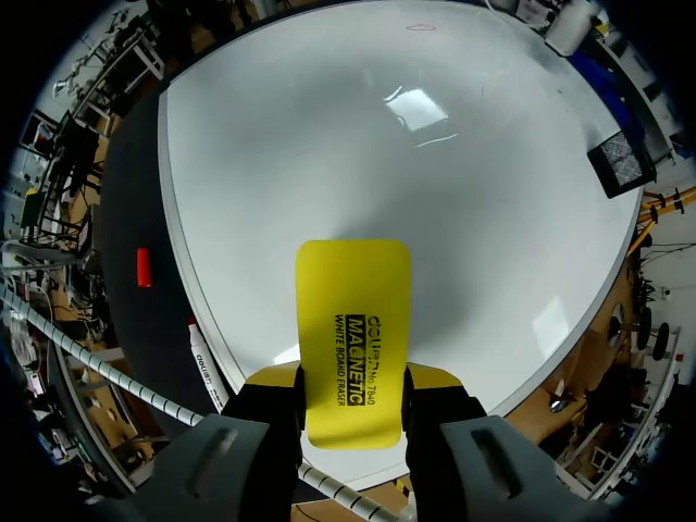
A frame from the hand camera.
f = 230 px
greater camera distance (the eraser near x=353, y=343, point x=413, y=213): point x=413, y=213
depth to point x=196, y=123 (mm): 173
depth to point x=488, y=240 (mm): 150
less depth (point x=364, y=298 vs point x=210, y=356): point x=364, y=298
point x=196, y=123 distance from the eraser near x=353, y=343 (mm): 272
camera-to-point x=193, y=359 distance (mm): 150
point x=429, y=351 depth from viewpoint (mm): 144
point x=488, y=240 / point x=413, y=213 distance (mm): 62
